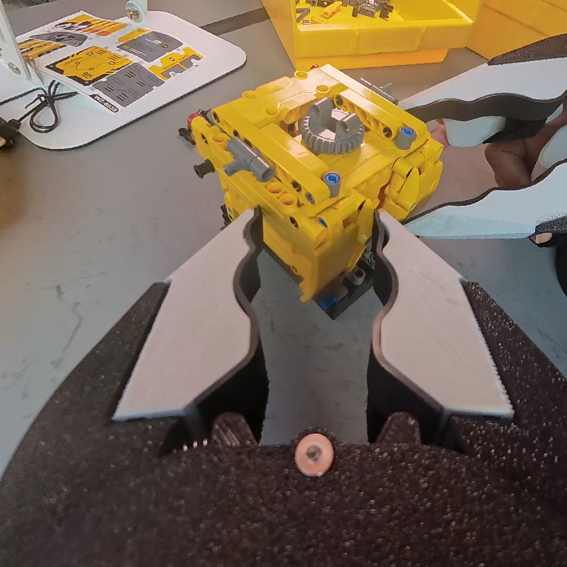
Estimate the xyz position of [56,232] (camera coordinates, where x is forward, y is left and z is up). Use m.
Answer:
(0.242, 0.151, 0.037)

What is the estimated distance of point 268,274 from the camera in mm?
226

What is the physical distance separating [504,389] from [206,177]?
25.2cm

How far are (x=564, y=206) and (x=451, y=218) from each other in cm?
4.9

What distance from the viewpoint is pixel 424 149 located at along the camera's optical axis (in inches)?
5.70

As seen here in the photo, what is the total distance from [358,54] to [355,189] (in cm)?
27.8

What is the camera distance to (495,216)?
0.465 ft

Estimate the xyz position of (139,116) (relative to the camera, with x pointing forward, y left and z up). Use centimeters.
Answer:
(29.9, 12.6, 15.2)

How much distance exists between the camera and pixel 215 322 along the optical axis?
85 mm

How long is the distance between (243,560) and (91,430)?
3.6cm

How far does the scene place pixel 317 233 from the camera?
0.407 feet

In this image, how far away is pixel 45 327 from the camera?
211 mm

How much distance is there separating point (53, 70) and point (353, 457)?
402 millimetres

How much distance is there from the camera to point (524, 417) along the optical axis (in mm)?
60

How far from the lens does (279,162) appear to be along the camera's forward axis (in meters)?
0.129

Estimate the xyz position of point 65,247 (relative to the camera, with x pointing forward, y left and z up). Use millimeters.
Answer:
(237, 141, 26)

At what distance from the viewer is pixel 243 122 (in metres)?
0.141

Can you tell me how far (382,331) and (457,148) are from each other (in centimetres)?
28.7
